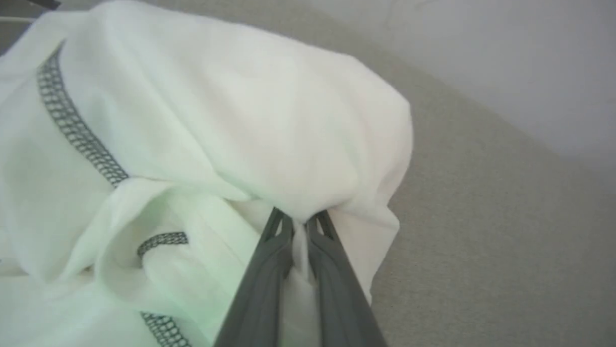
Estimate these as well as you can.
Weighing the spot at pixel (496, 172) against the spot at pixel (355, 21) for camera distance, the nearer is the spot at pixel (496, 172).
The photo places the spot at pixel (507, 203) at a depth of 28.2cm.
Comparing the spot at pixel (521, 225) and the spot at pixel (465, 34), the more distant object is the spot at pixel (465, 34).
Straight-line distance, the spot at pixel (496, 172) to the spot at pixel (499, 152): 4.0cm.
The spot at pixel (521, 163) sits 32.9cm from the camera.
